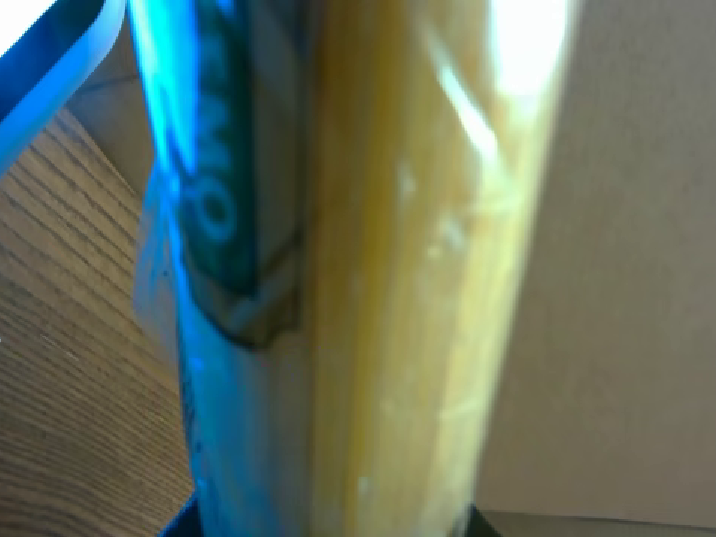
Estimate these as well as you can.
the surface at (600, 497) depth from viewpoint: 54 centimeters
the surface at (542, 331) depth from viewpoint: 32 centimeters
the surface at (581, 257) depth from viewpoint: 26 centimeters
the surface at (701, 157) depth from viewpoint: 21 centimeters
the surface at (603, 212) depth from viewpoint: 23 centimeters
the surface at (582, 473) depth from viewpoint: 49 centimeters
